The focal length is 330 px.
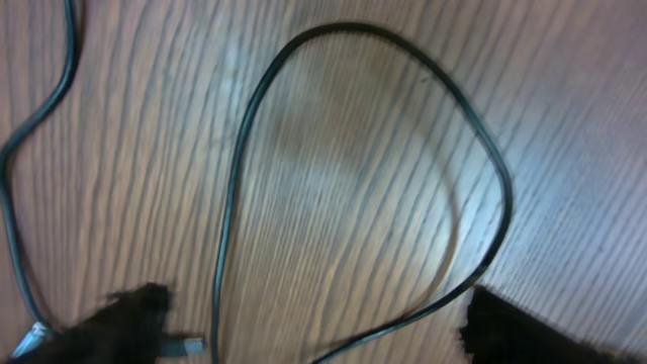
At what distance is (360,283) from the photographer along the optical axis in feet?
0.727

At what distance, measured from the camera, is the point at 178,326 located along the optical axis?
235mm

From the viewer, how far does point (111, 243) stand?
0.214m

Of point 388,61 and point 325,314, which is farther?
point 325,314

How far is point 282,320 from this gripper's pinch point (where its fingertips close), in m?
0.154

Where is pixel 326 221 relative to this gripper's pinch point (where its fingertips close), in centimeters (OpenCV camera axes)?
(0.4, -0.9, 11.2)

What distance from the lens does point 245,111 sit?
0.610 ft

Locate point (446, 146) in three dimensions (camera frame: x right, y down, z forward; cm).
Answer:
(7.3, -2.0, 19.1)

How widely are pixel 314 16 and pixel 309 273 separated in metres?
0.155

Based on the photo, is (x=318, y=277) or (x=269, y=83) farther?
(x=318, y=277)

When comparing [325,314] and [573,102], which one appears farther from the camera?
[325,314]

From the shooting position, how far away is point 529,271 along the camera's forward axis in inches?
8.55

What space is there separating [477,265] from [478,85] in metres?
0.116

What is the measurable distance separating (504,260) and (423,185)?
0.079 m

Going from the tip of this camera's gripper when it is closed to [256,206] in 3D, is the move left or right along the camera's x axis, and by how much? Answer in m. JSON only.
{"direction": "left", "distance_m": 0.040}

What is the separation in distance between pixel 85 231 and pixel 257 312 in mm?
125

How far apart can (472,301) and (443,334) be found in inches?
6.68

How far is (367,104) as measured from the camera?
0.184 meters

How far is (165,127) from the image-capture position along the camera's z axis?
0.190 metres

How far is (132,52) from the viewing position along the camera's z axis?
176 mm

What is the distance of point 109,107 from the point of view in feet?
0.611

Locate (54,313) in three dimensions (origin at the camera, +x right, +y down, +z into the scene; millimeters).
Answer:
(-191, 96, 233)

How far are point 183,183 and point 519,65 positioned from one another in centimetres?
20.3

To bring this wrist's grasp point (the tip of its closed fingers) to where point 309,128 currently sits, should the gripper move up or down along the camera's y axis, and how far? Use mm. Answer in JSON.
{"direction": "up", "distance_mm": 64}

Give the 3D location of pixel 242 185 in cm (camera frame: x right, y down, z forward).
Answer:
(-4.8, 0.3, 20.0)
